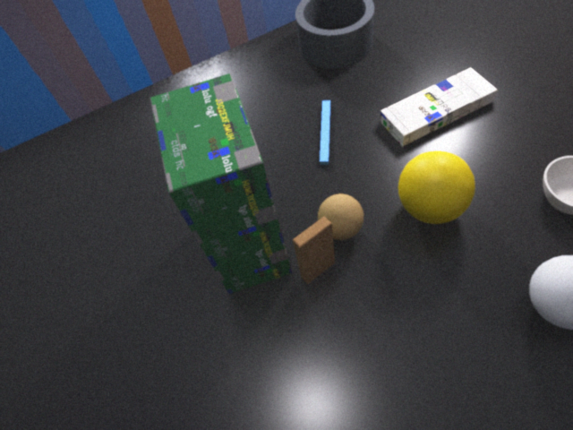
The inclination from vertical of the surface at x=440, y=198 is 38 deg.
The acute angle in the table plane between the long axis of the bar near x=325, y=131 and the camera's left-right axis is 86 deg.
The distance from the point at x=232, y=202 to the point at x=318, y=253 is 4.2 inches.
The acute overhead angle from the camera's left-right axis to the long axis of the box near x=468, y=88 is 27 deg.
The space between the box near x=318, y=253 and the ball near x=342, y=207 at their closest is 0.4 inches.
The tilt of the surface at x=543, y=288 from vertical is 26 deg.
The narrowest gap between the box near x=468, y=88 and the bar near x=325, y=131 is 2.2 inches.
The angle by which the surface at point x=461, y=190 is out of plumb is 41 deg.
